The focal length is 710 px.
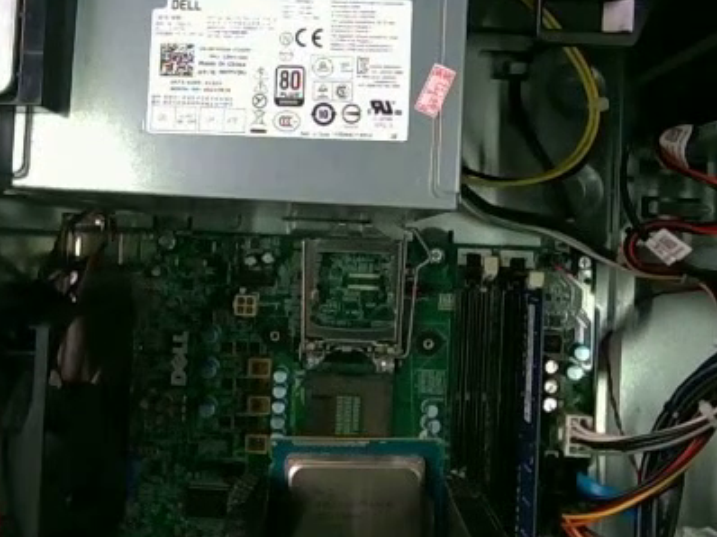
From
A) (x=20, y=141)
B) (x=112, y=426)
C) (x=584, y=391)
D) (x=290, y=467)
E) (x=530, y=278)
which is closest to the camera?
(x=290, y=467)

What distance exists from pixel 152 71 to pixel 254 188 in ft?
0.154

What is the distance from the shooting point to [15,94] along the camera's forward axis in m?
0.195

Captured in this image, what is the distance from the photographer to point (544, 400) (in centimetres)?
34.4

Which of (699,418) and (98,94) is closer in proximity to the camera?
(98,94)

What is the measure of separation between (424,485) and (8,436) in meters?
0.129

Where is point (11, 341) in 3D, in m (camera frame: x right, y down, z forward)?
(-0.104, 0.022, 0.210)

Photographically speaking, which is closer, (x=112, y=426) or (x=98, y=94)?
(x=98, y=94)

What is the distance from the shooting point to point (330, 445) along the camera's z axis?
158 mm

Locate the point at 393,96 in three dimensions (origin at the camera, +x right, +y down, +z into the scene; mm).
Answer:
(10, -51, 209)

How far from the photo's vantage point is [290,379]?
351 mm

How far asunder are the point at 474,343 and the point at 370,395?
0.186ft

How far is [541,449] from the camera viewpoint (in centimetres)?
33.7

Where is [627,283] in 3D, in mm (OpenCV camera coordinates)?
(133, 7, 362)

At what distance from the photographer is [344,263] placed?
351mm

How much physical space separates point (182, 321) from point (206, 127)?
16.3cm

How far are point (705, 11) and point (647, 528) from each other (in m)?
0.209

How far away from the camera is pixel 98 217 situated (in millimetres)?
307

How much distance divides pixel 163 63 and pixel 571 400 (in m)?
0.252

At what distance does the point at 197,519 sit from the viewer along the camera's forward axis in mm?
353

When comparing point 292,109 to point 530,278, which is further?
point 530,278

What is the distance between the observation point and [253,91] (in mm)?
208

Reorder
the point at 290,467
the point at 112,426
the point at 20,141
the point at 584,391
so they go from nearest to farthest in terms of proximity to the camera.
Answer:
the point at 290,467
the point at 20,141
the point at 112,426
the point at 584,391
